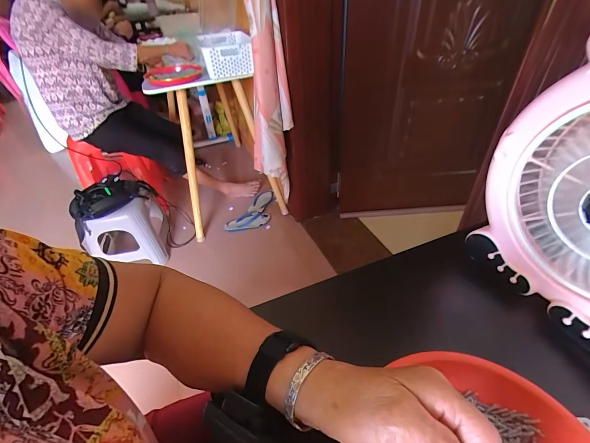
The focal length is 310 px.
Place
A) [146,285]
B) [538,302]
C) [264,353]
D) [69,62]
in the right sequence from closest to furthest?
[264,353]
[146,285]
[538,302]
[69,62]

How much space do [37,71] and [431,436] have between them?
64.31 inches

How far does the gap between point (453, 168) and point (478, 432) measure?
1.520 meters

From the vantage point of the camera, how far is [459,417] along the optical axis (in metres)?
0.184

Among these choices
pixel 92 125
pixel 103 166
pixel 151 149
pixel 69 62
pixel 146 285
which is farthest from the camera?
pixel 103 166

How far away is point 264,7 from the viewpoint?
889 millimetres

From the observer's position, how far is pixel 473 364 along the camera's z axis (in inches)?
11.01

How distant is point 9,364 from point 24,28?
1.436 metres

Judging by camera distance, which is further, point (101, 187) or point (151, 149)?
point (151, 149)

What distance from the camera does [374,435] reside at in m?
0.175

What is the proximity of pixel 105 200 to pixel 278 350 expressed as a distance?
130.9cm

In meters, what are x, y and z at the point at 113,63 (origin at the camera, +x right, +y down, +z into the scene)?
(-0.668, -0.578, 1.132)

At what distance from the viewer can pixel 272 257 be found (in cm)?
172.0

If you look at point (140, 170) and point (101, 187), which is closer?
point (101, 187)

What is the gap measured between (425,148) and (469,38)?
0.476m

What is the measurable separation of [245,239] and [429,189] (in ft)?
3.340

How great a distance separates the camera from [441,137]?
1.424 meters

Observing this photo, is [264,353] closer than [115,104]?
Yes

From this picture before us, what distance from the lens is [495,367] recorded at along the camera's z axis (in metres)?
0.274

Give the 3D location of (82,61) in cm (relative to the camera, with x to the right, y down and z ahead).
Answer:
(-82.0, -61.6, 118.7)

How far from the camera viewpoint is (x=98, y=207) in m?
1.261

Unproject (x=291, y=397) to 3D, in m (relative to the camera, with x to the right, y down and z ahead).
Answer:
(-0.002, 0.122, 0.214)

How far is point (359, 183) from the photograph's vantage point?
1684 millimetres
